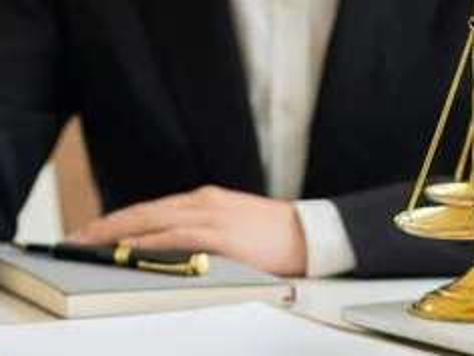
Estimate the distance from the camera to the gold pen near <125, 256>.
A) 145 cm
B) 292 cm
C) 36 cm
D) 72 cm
A
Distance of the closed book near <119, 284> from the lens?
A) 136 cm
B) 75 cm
A
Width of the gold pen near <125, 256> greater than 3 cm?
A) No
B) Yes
A
